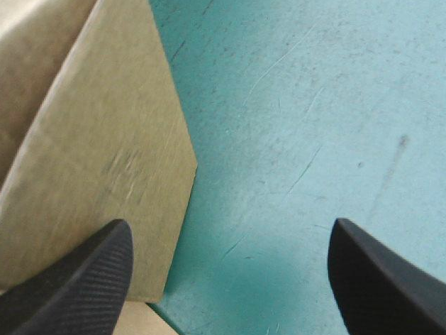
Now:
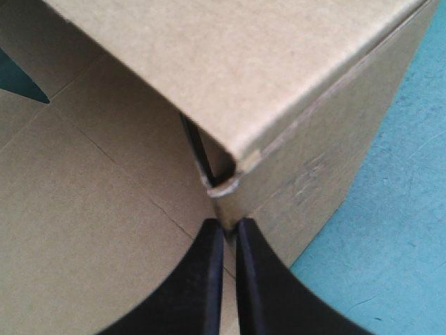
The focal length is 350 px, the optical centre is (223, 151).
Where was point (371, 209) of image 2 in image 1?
[221, 162]
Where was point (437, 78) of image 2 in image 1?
[251, 23]
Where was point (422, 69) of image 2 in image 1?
[237, 17]
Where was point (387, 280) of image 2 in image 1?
[247, 221]
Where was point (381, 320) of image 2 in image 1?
[250, 258]
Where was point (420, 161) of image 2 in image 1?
[252, 105]
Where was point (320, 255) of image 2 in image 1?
[185, 220]
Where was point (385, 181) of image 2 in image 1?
[227, 132]
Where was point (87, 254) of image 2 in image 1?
out of view
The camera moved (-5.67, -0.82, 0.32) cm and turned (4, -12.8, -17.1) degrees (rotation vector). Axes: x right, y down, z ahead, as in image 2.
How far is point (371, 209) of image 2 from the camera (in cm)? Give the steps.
In image 1: (221, 162)
Lens distortion: small
With the camera's turn undone = (221, 162) rotated by (-4, 12.8, 17.1) degrees = (292, 198)
Parallax in x = 292 − 371 = -79 px
Pixels from centre = 292 − 223 = 69 px
Depth = (focal length × move right − pixels from centre × move ahead) ÷ parallax = (350 × (-5.67) − 69 × 0.32) ÷ (-79) = (-1984.5 − 22.08) ÷ (-79) = -2006.58 ÷ (-79) = 25.4 cm
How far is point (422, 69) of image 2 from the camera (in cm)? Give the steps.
In image 1: (237, 17)
Lens distortion: small
With the camera's turn undone = (237, 17) rotated by (-4, 12.8, 17.1) degrees = (352, 61)
Parallax in x = 352 − 422 = -70 px
Pixels from centre = 352 − 223 = 129 px
Depth = (focal length × move right − pixels from centre × move ahead) ÷ parallax = (350 × (-5.67) − 129 × 0.32) ÷ (-70) = (-1984.5 − 41.28) ÷ (-70) = -2025.78 ÷ (-70) = 28.9 cm
